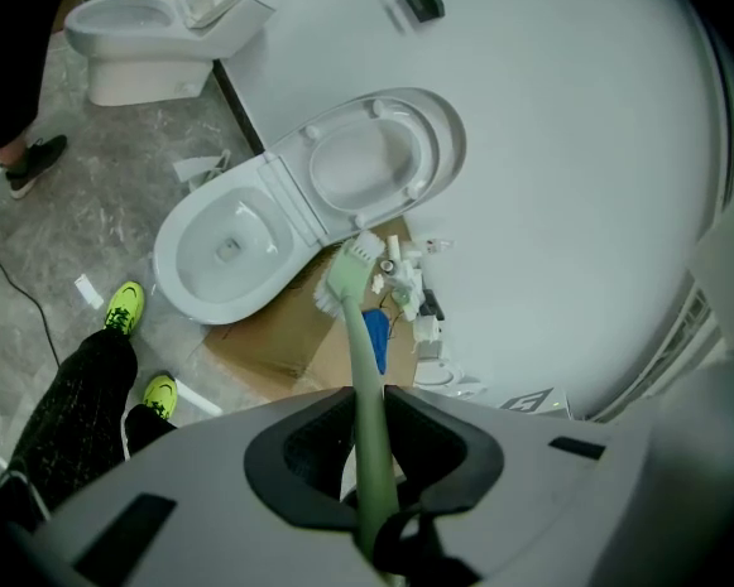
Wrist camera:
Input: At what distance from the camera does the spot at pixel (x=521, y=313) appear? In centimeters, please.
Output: approx. 68.9 cm
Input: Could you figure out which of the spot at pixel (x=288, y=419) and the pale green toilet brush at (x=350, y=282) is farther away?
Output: the pale green toilet brush at (x=350, y=282)
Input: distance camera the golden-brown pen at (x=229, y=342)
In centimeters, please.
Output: not in frame
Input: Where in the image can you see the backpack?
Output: not in frame
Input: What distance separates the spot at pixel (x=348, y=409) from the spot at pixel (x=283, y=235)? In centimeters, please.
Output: approx. 50.4 cm
